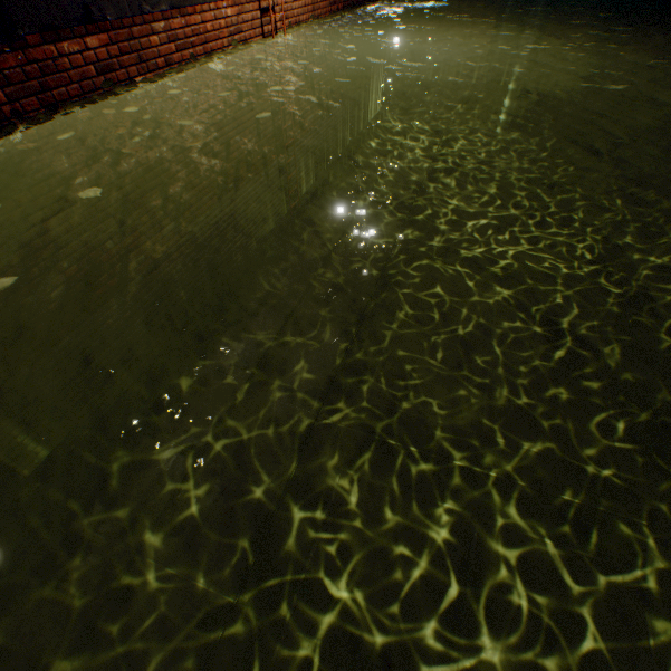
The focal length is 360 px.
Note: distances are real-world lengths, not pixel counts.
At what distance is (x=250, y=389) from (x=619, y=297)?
7.76 meters

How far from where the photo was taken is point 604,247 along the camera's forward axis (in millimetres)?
8849

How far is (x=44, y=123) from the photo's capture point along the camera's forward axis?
3.06 meters

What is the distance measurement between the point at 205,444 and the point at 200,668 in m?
2.34

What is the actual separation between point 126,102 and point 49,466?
4.18m

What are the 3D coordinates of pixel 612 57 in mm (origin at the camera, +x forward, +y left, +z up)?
(14040, -10690, 10708)

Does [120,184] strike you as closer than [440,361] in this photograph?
Yes

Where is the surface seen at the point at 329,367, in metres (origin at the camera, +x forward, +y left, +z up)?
(6.15, 0.10, -0.57)

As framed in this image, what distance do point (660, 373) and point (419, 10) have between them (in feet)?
55.7

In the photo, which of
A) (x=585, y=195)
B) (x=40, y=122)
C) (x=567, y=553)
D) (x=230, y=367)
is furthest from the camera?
(x=585, y=195)

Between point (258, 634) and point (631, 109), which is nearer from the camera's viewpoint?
point (258, 634)

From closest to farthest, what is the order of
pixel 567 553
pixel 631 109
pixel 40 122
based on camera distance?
pixel 40 122, pixel 567 553, pixel 631 109

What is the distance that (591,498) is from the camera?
474 cm

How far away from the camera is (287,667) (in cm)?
368

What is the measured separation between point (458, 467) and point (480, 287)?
4.38 m

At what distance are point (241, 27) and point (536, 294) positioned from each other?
282 inches

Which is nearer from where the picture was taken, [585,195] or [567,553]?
[567,553]

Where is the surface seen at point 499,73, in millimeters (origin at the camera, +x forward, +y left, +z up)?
(14621, -6603, 10528)

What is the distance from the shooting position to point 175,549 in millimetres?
4161

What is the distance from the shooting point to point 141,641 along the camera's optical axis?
362cm

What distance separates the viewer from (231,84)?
544 cm

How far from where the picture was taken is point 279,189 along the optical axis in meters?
7.62

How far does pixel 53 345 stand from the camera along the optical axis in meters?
3.77
